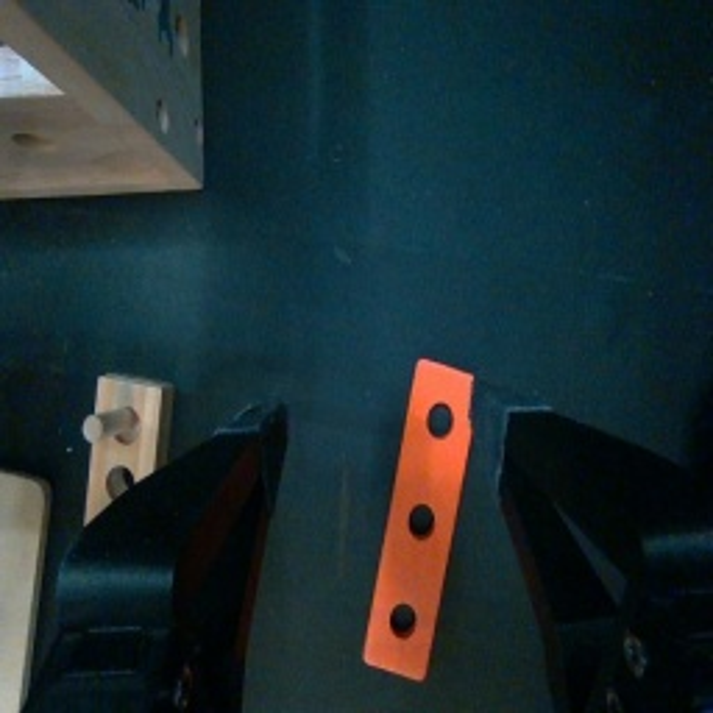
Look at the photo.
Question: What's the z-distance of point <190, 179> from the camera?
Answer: I'd say 18.6cm.

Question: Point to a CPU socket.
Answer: I can't tell, because I don't see any CPU socket.

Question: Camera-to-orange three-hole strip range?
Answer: It's 19.2cm away.

